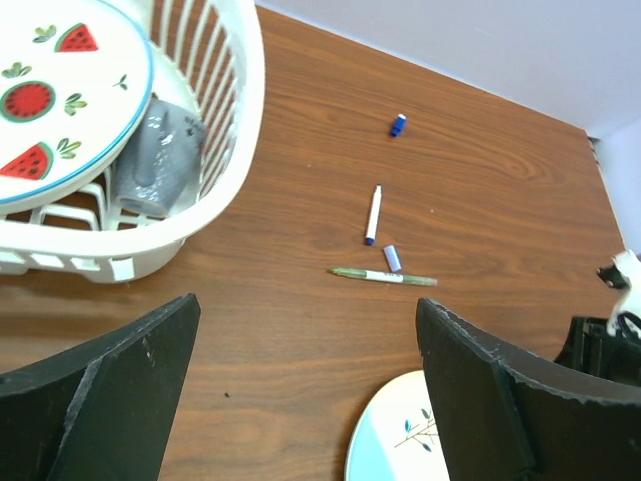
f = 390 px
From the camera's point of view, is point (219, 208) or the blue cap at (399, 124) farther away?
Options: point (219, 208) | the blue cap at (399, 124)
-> the blue cap at (399, 124)
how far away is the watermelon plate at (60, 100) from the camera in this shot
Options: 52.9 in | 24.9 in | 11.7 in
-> 11.7 in
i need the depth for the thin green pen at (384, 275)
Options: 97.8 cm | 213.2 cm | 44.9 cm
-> 44.9 cm
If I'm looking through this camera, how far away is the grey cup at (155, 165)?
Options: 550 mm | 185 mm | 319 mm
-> 319 mm
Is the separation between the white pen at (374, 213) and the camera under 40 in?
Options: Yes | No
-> Yes
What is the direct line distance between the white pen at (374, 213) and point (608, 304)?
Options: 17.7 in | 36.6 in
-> 17.7 in
